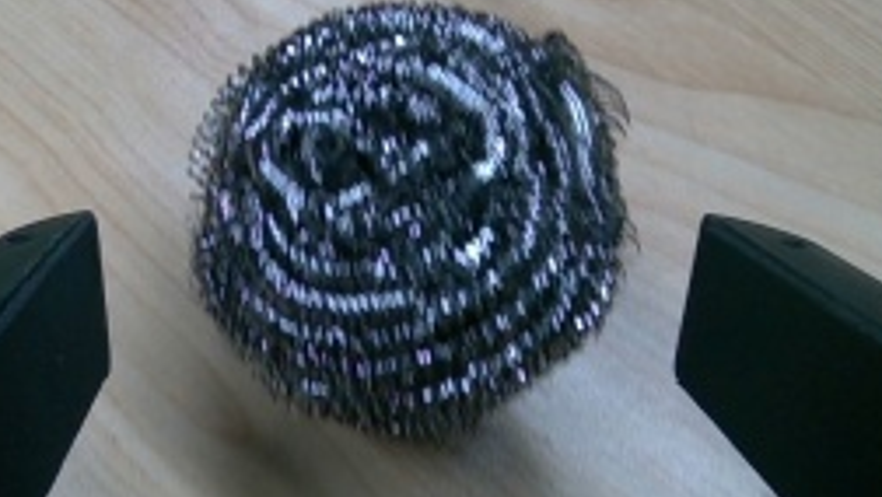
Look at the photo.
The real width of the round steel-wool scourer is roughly 2.3 in.
